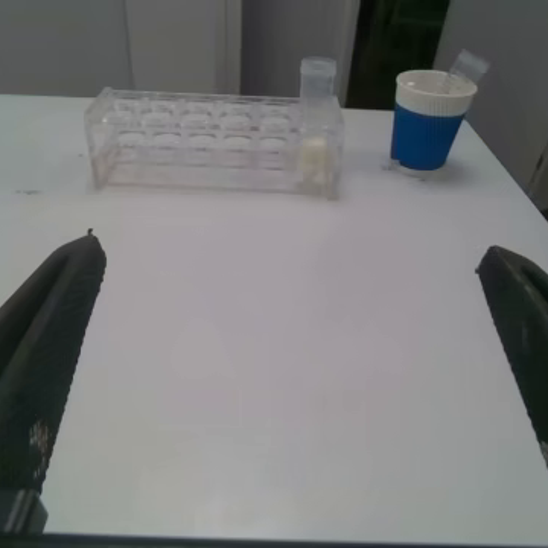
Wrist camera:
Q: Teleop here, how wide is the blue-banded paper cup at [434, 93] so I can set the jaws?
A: Around 6.3 centimetres across.
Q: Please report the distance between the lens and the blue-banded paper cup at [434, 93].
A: Approximately 46.2 centimetres.
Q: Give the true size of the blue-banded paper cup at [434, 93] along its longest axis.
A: Maybe 10.0 centimetres.
